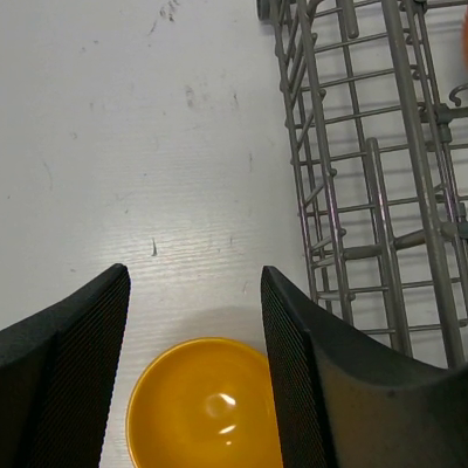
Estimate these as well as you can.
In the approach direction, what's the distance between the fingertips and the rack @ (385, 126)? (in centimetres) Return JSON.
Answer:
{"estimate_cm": 21.1}
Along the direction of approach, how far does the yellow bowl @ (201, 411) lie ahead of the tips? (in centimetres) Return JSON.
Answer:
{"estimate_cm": 2.3}
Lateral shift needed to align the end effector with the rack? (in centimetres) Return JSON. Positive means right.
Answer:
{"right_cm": 14.3}
